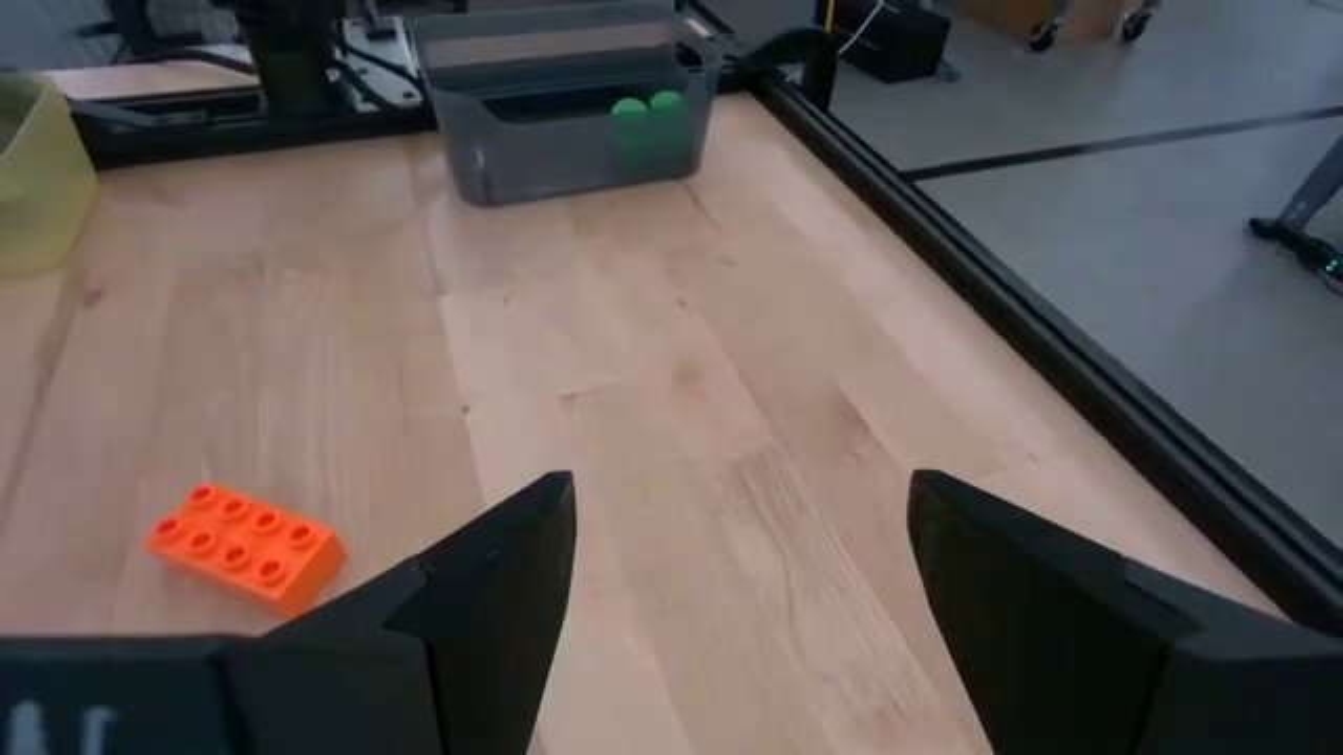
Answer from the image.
the orange block how wide
I need it in inches.
Looks like 1.3 inches.
What's the depth to the orange block, in inches?
Roughly 10.0 inches from the viewpoint.
How long is the orange block at its longest point, in inches?
Best guess, 2.5 inches.
